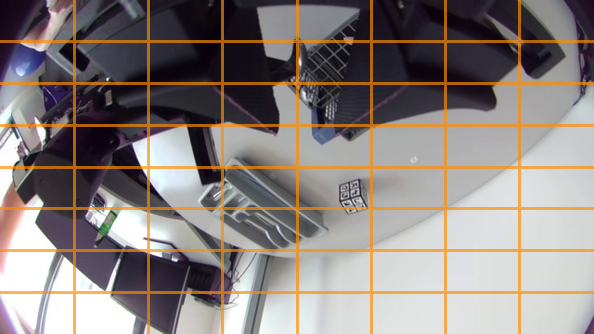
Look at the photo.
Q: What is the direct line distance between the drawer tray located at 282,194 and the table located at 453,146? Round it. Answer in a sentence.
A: That's roughly 47 cm.
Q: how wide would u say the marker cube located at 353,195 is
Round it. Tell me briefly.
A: Probably around 7 cm.
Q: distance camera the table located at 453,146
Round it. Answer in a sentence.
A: That's 44 cm.
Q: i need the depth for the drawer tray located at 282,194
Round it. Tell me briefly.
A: Somewhere near 57 cm.
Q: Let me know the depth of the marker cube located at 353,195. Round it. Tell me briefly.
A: 52 cm from the camera.
